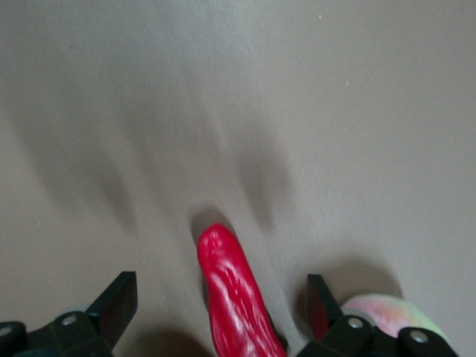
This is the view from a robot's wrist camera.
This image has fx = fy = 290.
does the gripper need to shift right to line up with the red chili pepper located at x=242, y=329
yes
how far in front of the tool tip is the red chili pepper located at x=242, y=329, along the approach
1.3cm
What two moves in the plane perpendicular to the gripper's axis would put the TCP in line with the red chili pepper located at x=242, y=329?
1.1cm to the right and 3.1cm down
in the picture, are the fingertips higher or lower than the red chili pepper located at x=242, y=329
higher
